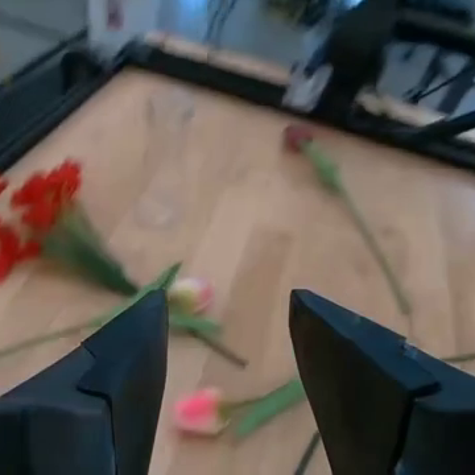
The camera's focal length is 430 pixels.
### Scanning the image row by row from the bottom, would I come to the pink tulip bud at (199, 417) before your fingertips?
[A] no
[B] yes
[B] yes

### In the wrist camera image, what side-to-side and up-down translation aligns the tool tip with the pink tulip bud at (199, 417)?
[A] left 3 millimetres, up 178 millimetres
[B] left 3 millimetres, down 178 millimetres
[B] left 3 millimetres, down 178 millimetres

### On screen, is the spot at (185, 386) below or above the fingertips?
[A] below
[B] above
[A] below

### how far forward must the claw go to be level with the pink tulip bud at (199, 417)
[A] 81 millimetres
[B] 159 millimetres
[B] 159 millimetres

